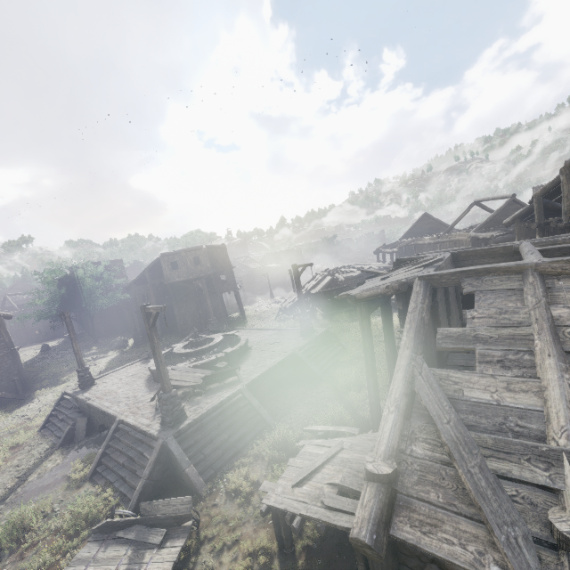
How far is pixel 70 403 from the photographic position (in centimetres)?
1659

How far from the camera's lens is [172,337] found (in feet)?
103

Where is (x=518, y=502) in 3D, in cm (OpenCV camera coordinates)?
(328, 306, 400)

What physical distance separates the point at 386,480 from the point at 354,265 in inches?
1307

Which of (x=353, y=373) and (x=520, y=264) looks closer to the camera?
(x=520, y=264)

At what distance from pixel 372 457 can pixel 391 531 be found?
1.05 metres

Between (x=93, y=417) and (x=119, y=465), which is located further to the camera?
(x=93, y=417)

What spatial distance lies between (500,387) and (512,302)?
2.28m

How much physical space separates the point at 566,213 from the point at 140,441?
22145mm

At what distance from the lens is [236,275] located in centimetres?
5494

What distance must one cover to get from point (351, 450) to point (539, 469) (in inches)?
178

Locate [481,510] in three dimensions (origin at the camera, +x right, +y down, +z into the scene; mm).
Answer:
(2797, 3215, 4059)

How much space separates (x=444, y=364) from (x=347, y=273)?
76.4 ft

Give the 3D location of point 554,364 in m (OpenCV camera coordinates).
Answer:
(4.79, 1.42, 5.06)

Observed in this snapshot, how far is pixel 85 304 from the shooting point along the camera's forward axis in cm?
3359

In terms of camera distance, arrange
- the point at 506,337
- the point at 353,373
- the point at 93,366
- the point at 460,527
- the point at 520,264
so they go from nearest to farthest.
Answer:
the point at 460,527 < the point at 506,337 < the point at 520,264 < the point at 353,373 < the point at 93,366

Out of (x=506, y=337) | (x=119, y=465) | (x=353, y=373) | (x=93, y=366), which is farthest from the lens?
(x=93, y=366)

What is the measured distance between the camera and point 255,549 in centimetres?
726

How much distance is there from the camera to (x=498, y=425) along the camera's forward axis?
15.9 feet

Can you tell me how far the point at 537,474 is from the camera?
4102 mm

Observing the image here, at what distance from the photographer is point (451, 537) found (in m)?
4.07

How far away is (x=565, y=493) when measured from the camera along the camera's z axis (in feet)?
12.5

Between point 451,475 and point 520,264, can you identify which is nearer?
point 451,475
